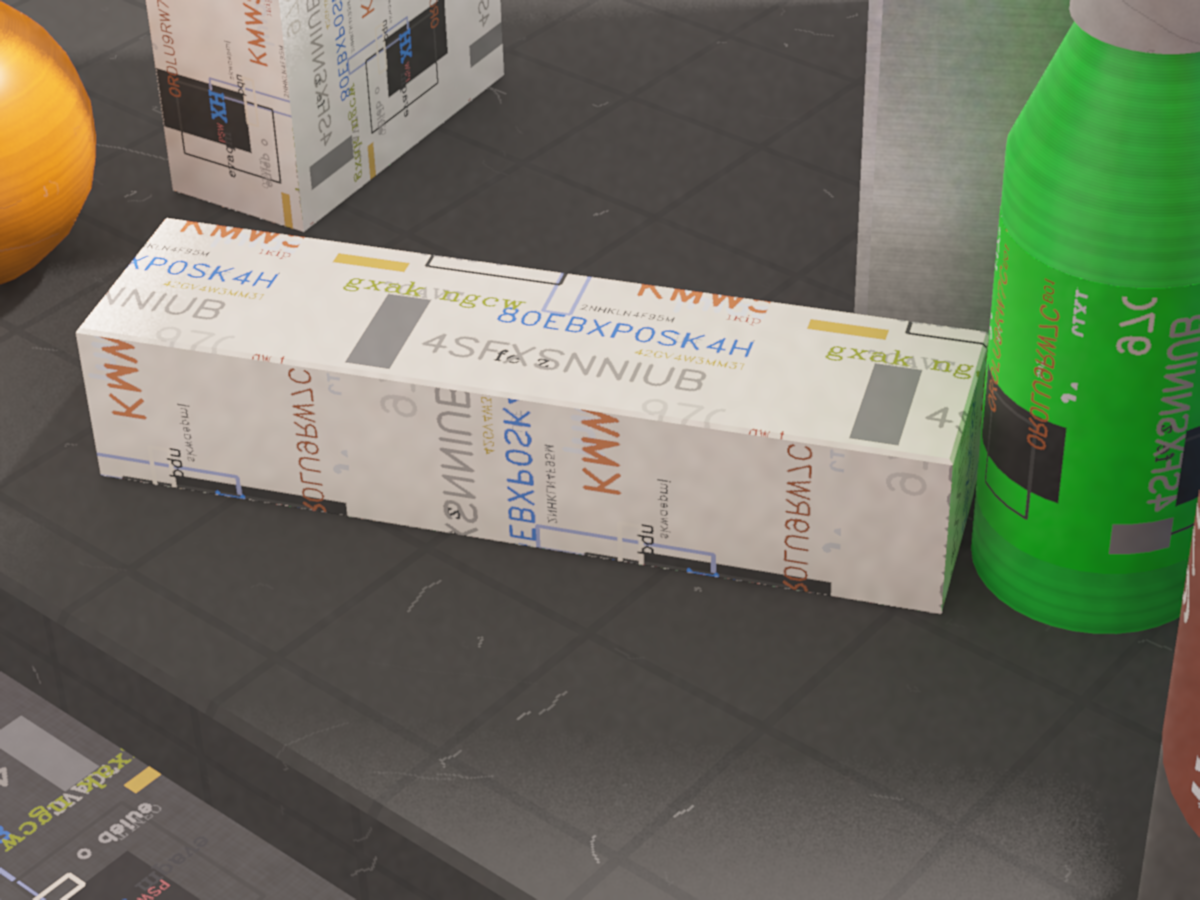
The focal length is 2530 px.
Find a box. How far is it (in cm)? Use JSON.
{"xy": [543, 409], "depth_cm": 48.8}
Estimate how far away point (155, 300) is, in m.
0.517
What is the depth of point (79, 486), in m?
0.530
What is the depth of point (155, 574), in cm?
50.6
